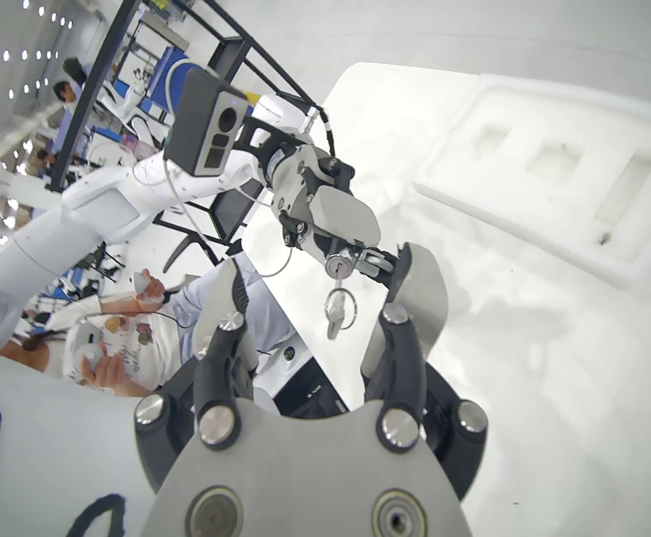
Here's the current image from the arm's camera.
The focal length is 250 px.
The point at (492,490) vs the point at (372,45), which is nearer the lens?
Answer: point at (492,490)
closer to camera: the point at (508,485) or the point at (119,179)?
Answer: point at (508,485)
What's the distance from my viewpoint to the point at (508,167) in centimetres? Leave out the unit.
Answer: 32.8
